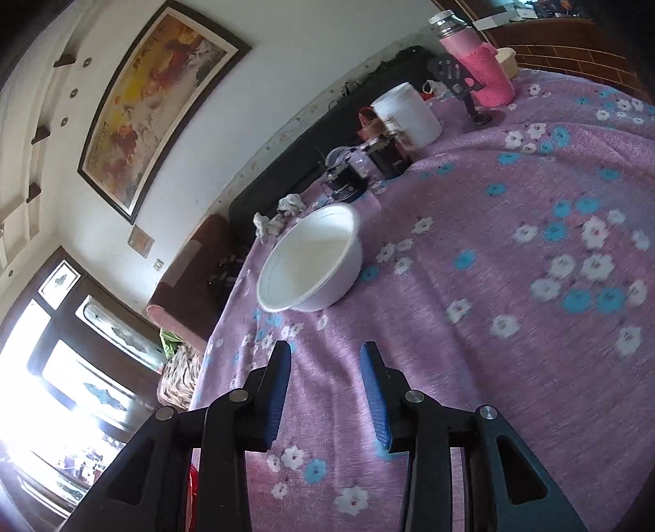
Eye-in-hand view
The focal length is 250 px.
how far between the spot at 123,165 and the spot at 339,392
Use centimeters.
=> Roughly 250.2 centimeters.
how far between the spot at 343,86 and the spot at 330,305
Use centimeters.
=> Roughly 163.2 centimeters.
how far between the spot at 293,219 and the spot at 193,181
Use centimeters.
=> Roughly 160.3 centimeters.
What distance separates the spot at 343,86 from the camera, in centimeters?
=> Depth: 126.0 centimeters.
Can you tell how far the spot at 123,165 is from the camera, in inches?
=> The camera is 60.1 inches from the spot at 123,165.
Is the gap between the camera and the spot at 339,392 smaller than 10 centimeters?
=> nope
